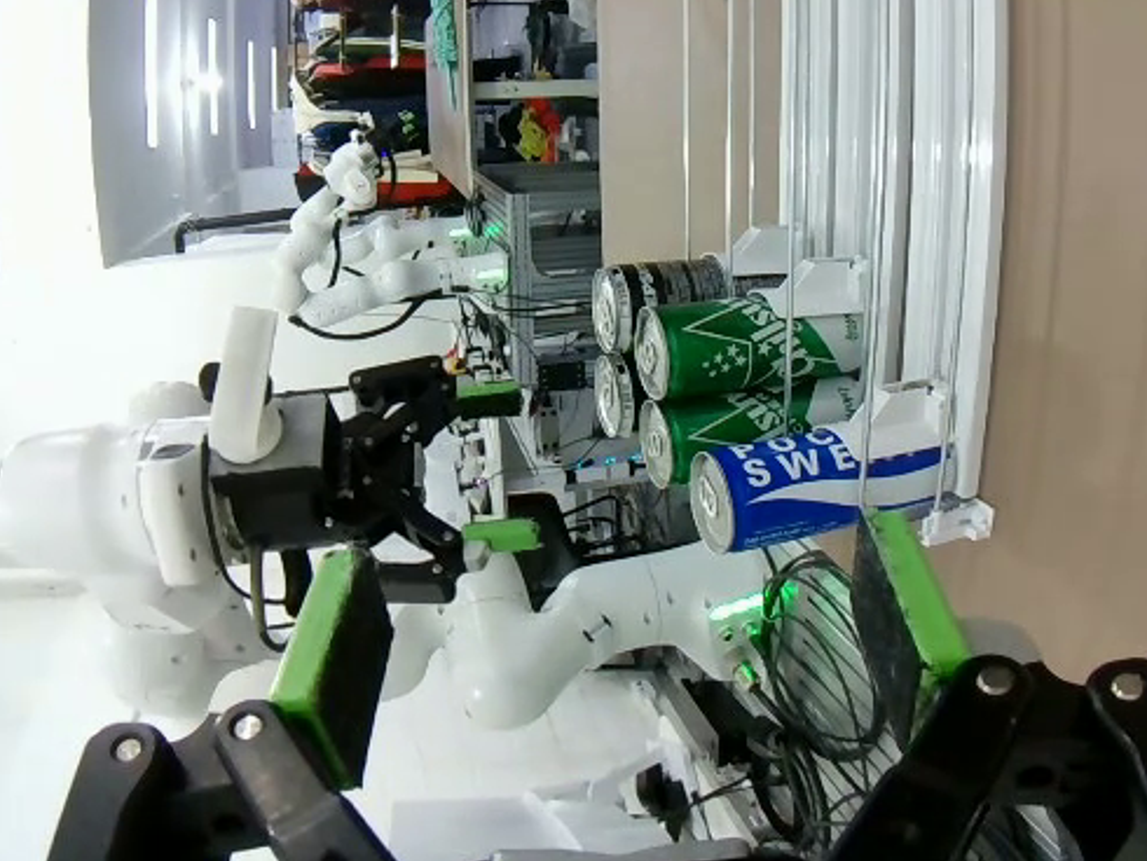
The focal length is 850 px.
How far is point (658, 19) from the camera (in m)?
0.79
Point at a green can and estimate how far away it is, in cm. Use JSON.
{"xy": [717, 347], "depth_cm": 46.1}
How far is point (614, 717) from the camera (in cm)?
347.4
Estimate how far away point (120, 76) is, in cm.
377.4
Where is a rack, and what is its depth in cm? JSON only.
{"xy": [848, 78], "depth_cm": 49.0}
